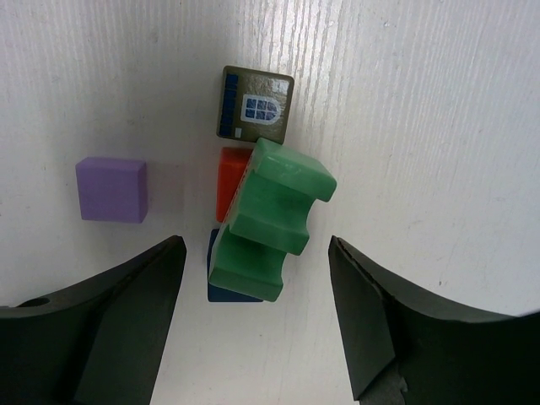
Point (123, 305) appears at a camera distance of 9 cm.
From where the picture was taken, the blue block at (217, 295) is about 17 cm away.
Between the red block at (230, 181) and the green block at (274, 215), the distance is 3 cm.
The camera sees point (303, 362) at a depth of 24 cm.
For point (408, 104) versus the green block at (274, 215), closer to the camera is the green block at (274, 215).
